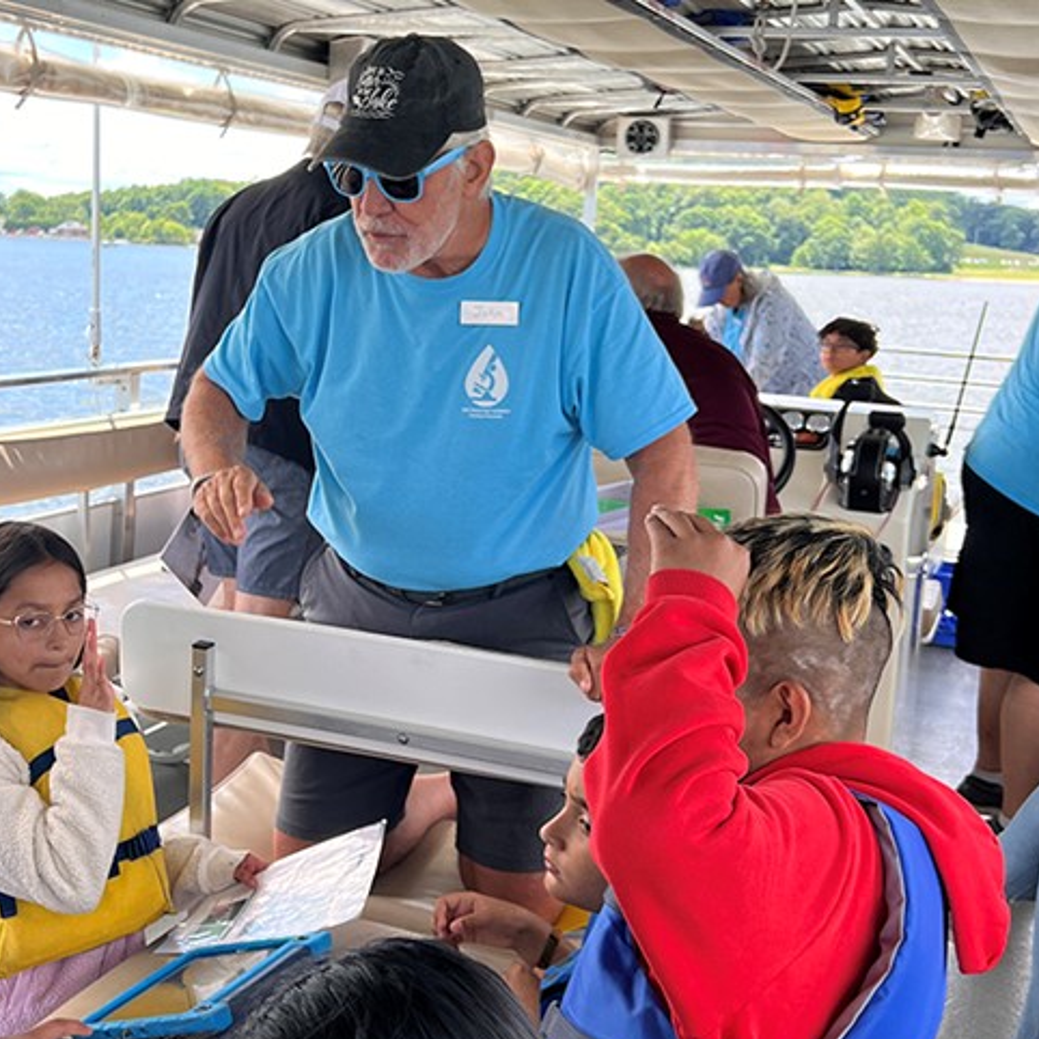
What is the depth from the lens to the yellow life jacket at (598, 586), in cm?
240.2
